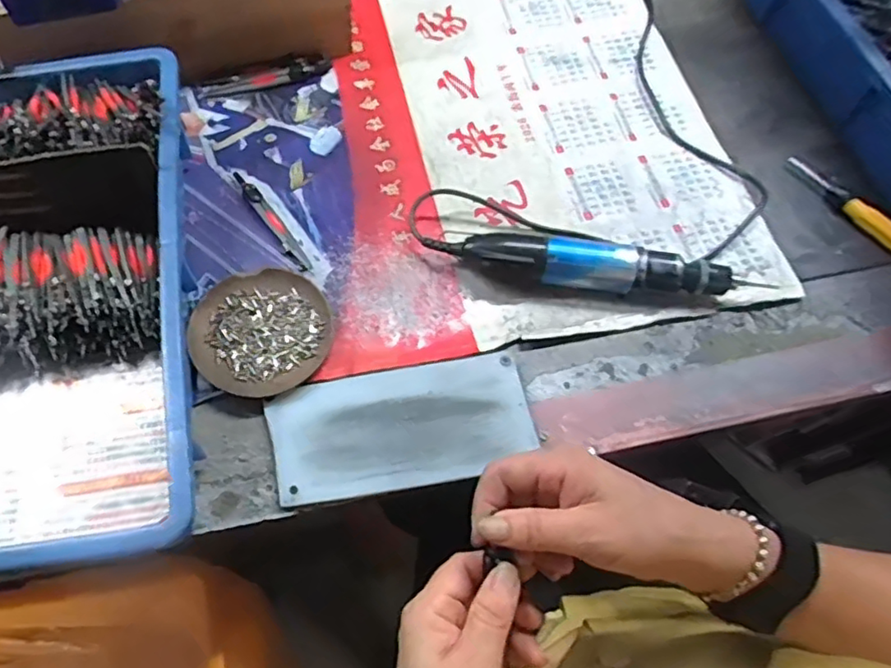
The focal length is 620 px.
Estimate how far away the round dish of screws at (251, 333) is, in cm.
50.6
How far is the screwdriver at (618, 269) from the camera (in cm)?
50.1
